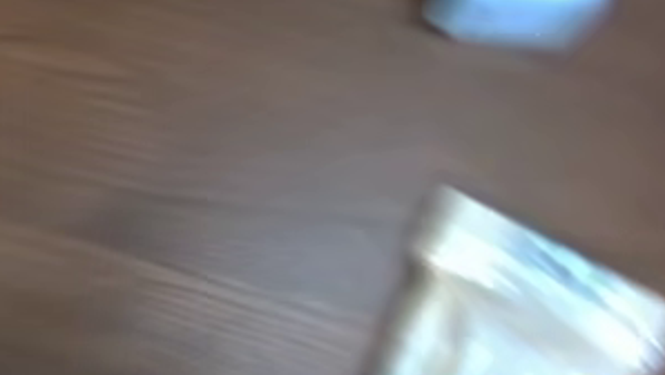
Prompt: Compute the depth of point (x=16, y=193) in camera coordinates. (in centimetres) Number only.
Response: 43.9

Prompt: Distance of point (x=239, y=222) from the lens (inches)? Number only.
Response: 18.4

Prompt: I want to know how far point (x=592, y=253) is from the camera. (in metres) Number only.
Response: 0.517

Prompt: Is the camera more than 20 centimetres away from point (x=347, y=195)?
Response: Yes

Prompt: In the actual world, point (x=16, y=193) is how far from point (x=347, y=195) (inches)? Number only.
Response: 8.5

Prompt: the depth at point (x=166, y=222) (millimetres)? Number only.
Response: 457

